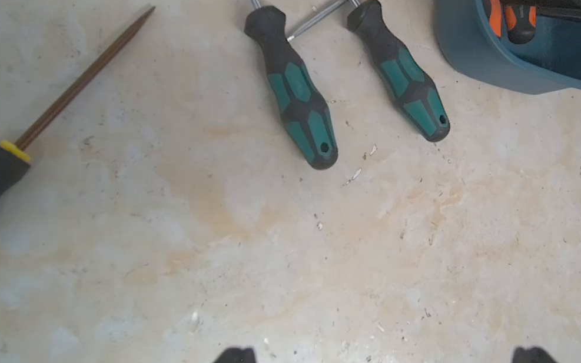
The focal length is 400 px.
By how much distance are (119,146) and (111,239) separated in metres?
0.046

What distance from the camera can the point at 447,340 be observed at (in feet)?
0.960

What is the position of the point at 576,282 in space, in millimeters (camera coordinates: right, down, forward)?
(268, 90, 336)

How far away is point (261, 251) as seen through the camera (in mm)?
257

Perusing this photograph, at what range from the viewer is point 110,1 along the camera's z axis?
0.239 meters

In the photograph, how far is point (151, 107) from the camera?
0.797ft

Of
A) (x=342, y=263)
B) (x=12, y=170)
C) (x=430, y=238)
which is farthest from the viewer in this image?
(x=430, y=238)

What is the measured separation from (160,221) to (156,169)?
27mm

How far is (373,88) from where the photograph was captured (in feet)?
0.936

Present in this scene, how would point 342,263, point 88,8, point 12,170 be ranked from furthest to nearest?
point 342,263 → point 88,8 → point 12,170

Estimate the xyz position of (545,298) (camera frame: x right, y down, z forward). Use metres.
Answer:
(0.225, 0.097, 0.323)

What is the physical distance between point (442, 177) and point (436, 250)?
5.3 centimetres

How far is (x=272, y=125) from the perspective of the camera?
0.262m

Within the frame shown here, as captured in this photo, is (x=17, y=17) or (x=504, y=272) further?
(x=504, y=272)

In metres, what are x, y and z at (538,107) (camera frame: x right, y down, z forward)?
(0.238, -0.065, 0.335)

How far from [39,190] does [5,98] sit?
4.6cm

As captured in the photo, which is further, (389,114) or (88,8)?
(389,114)

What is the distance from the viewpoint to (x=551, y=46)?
329 millimetres

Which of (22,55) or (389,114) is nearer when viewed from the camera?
(22,55)

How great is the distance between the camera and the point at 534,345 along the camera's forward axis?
317 mm

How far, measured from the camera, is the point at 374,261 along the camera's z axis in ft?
0.913

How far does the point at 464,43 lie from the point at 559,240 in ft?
0.663

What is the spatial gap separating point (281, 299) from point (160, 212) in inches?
3.39
